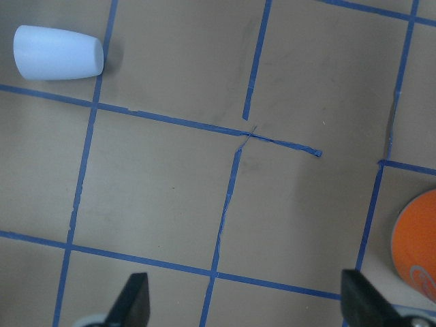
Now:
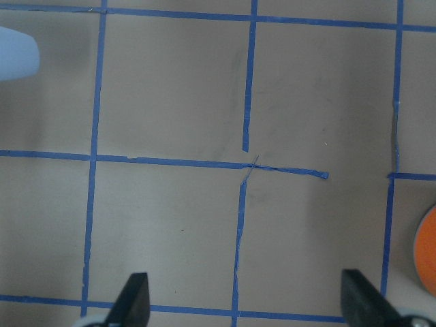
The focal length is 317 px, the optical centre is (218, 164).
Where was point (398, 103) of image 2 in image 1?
[399, 93]
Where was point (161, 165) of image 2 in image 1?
[161, 122]
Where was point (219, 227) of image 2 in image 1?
[210, 189]
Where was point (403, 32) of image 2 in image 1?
[415, 24]
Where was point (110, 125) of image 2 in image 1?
[115, 75]
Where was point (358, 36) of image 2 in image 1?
[371, 21]
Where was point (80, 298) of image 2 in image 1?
[65, 241]
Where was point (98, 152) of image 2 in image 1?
[100, 101]
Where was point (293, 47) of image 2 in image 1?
[306, 23]
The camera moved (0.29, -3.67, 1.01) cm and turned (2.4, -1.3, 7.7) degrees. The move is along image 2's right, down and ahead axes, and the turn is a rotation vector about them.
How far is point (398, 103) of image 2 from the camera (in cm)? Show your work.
In image 1: (399, 93)
Lens distortion: small
Corrected for the turn = (399, 93) rotated by (-2.4, 1.3, -7.7) degrees = (396, 82)
Shift in y = 82 - 103 = -21 px
Pixels from centre = 82 - 164 = -82 px
Depth = (focal length · move down - pixels from centre · move ahead) / shift = (317 · (-3.67) - (-82) · 1.01) / (-21) = (-1163.39 - (-82.82)) / (-21) = -1080.57 / (-21) = 51.5 cm
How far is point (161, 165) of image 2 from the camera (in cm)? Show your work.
In image 1: (161, 122)
Lens distortion: small
Corrected for the turn = (161, 122) rotated by (-2.4, 1.3, -7.7) degrees = (164, 143)
Shift in y = 143 - 165 = -22 px
Pixels from centre = 143 - 164 = -21 px
Depth = (focal length · move down - pixels from centre · move ahead) / shift = (317 · (-3.67) - (-21) · 1.01) / (-22) = (-1163.39 - (-21.21)) / (-22) = -1142.18 / (-22) = 51.9 cm
